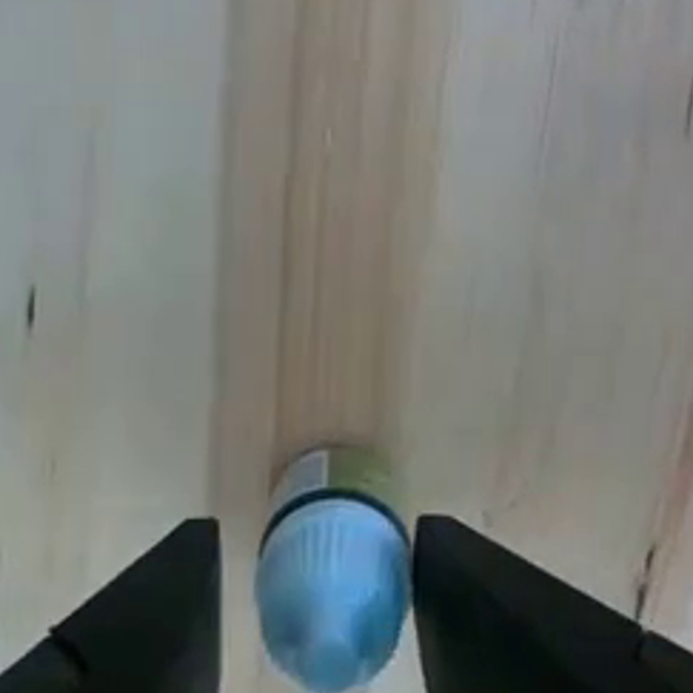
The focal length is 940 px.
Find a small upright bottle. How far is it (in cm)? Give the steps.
Pixel: (332, 594)
Edges: (258, 570), (409, 570)
Apparent size = 409 − 258 = 151 px
Actual size ≈ 1.7 cm
Distance = focal length × actual size ÷ apparent size = 940 × 1.7 ÷ 151 = 10.6 cm
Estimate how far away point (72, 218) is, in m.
0.130
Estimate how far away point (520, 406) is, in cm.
12.8
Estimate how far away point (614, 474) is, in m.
0.129
